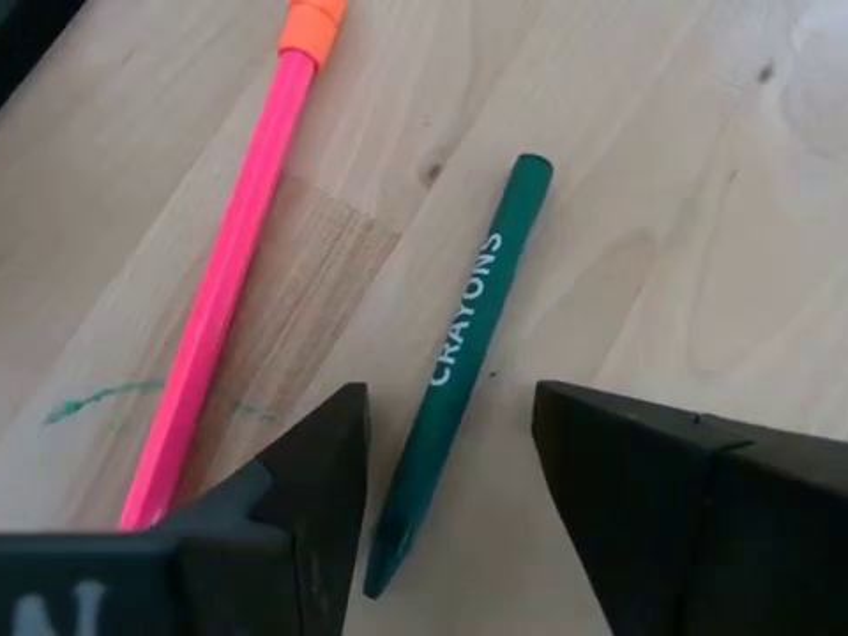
Query: What's the camera depth reading for the green crayon? Answer in a sentence.
Result: I'd say 9.9 centimetres.
Query: Okay, and how long is the green crayon? Answer in a sentence.
Result: It's about 8.3 centimetres long.
Query: Work out how far the pink pencil is from the camera's viewpoint. Tell me briefly.
Result: 10.3 centimetres or so.
